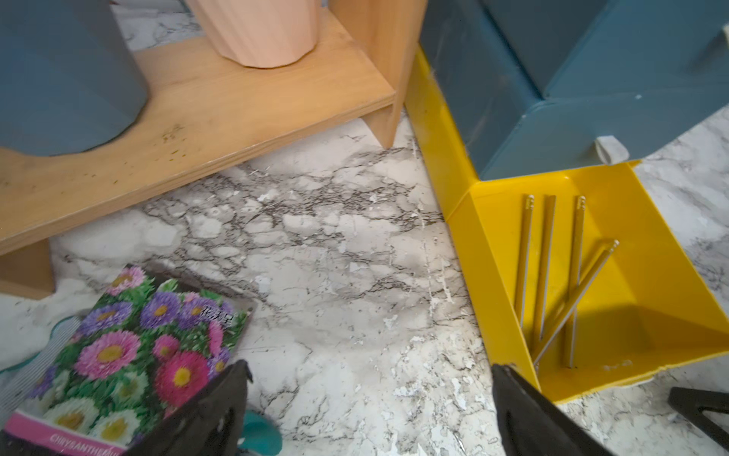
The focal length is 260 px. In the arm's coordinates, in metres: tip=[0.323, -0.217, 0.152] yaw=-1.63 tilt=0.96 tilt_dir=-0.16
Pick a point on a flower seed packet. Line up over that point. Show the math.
Flower seed packet: at (130, 348)
Where the gripper would land: (345, 377)
Error right in the picture ≈ -0.164 m
Error up in the picture ≈ 0.018 m
Picture right, in the arm's axes = (cos(yaw), sin(yaw)) = (cos(-1.63), sin(-1.63)) = (-0.059, -0.998)
Picture up, in the arm's axes = (-sin(yaw), cos(yaw)) = (0.998, -0.059)
Move = error right · picture right + error up · picture up = -0.164 · (-0.059, -0.998) + 0.018 · (0.998, -0.059) = (0.028, 0.163) m
Target = tip + move = (0.323, -0.217) + (0.028, 0.163) = (0.351, -0.054) m
Length of the move = √(0.028² + 0.163²) = 0.165 m
Lined up before moving (within 0.02 m)? 0.165 ≥ 0.02, so no
